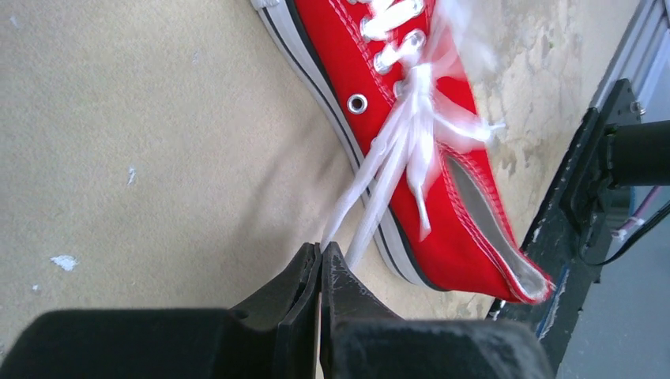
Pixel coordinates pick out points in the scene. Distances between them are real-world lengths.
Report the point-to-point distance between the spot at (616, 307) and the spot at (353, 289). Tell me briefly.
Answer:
About 44.1 cm.
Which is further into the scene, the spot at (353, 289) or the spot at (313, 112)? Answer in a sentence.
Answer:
My answer is the spot at (313, 112).
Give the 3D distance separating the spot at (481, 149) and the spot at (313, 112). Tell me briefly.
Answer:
About 8.5 cm, straight-line.
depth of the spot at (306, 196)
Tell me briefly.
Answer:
About 17.1 cm.
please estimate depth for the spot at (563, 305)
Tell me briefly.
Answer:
31.0 cm, roughly.
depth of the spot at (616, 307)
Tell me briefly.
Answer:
38.3 cm or so.
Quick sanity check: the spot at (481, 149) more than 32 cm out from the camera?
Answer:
no
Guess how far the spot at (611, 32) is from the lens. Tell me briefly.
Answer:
Estimated at 38.6 cm.
